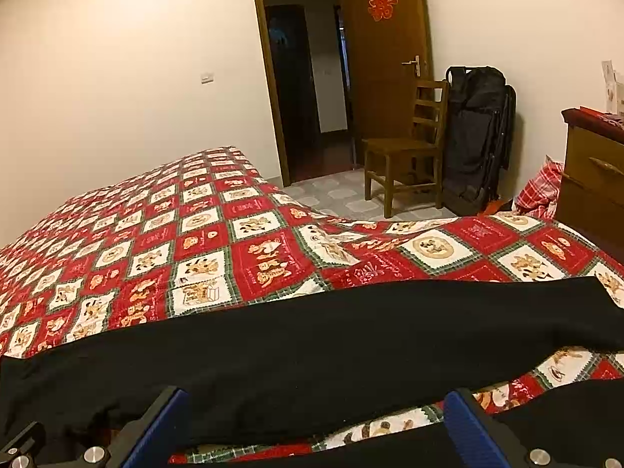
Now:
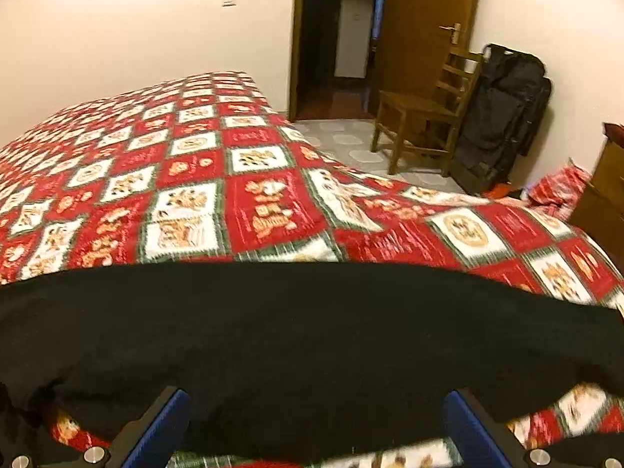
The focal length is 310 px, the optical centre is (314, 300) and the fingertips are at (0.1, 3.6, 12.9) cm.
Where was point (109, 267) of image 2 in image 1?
[143, 324]
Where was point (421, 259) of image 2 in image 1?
[393, 277]
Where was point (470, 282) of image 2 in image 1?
[438, 287]
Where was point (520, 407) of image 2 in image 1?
[496, 376]
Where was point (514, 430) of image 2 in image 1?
[492, 396]
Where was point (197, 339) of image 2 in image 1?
[221, 363]
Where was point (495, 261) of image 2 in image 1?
[462, 266]
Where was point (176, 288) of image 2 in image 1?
[201, 332]
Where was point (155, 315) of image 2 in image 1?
[186, 353]
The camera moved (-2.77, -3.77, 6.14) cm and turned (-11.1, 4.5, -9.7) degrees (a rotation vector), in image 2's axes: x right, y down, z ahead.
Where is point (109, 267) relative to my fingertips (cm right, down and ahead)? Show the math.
In image 1: (143, 324)
Lens distortion: too large to triangulate
Estimated depth ≈ 25.2 cm
Right of the camera ≈ -20.0 cm
Down from the camera ≈ -3.2 cm
Offset = (right, down, depth) - fingertips = (-20.0, -3.2, 25.2) - (0.1, 3.6, 12.9) = (-20.1, -6.8, 12.3) cm
Between the fingers? no
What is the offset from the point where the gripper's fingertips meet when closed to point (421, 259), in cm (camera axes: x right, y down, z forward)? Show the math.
In image 1: (393, 277)
Lens distortion: too large to triangulate
Estimated depth ≈ 26.7 cm
Right of the camera ≈ 9.7 cm
Down from the camera ≈ -3.7 cm
Offset = (right, down, depth) - fingertips = (9.7, -3.7, 26.7) - (0.1, 3.6, 12.9) = (9.6, -7.3, 13.8) cm
Between the fingers? no
